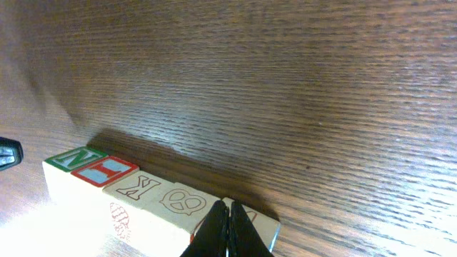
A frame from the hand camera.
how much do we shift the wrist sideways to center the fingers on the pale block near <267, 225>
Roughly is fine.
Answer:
2 centimeters right
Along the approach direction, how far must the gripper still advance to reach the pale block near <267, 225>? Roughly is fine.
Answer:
1 centimeter
